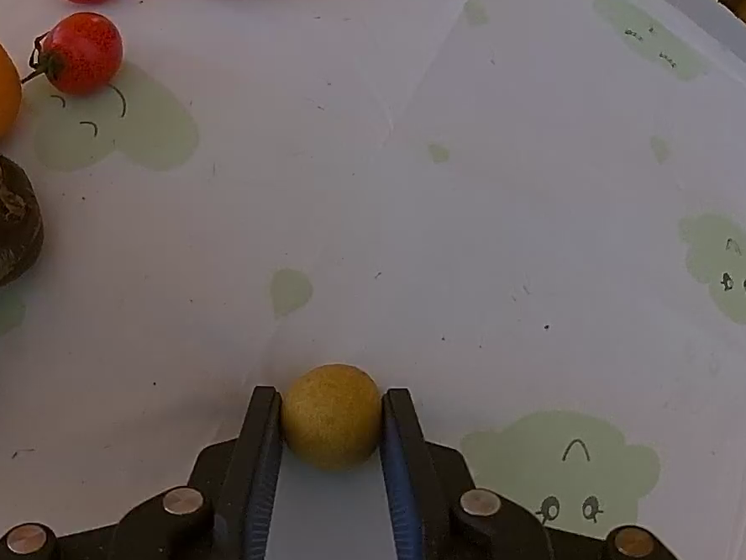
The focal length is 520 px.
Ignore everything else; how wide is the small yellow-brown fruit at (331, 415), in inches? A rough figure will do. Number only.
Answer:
1
